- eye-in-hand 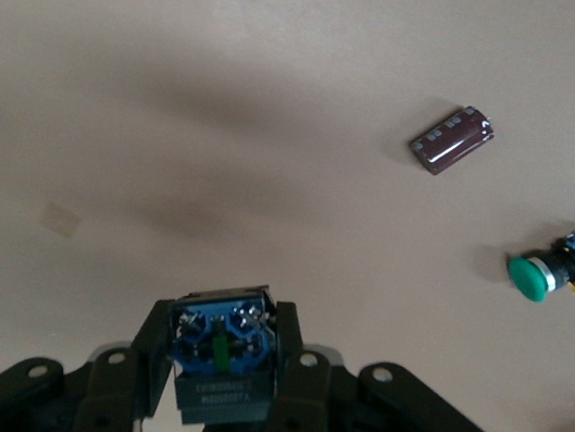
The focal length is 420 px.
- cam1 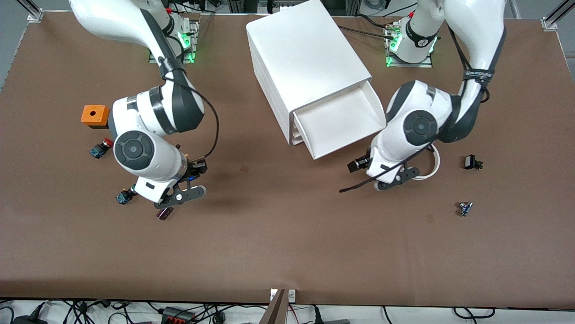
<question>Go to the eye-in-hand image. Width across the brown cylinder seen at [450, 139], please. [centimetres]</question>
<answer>3.0cm</answer>
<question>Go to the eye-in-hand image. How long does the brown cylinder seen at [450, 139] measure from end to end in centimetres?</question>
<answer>5.5cm</answer>
